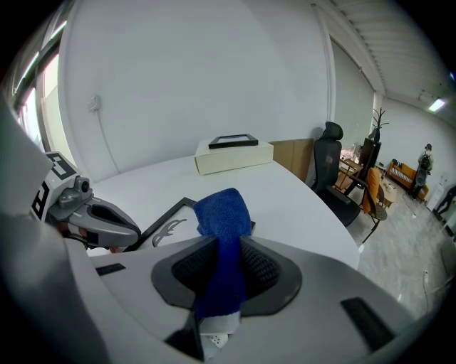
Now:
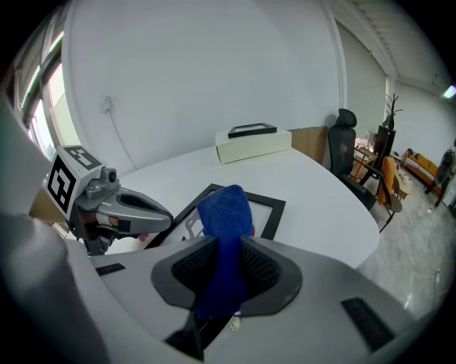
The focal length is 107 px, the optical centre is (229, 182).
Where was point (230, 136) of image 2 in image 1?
[211, 146]
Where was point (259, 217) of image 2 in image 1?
hidden
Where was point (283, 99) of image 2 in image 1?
[270, 111]
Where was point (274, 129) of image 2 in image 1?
[256, 141]
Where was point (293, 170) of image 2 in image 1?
[272, 185]
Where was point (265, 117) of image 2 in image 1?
[250, 128]
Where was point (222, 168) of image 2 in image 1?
[200, 180]
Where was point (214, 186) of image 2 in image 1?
[186, 201]
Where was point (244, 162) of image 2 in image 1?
[223, 174]
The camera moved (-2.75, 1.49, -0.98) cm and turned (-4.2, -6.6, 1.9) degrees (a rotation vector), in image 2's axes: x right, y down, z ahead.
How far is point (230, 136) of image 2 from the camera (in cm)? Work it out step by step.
Same point in image 1: (211, 146)
Lens distortion: small
Corrected for the turn = (211, 146) rotated by (4.2, 6.6, -1.9) degrees = (222, 138)
Shift in x = 222 - 230 = -8 px, too small to triangulate
Estimated depth ~ 32.1 cm
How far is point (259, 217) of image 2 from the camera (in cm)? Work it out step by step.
Same point in image 1: hidden, so can't triangulate
Estimated depth ~ 14.4 cm
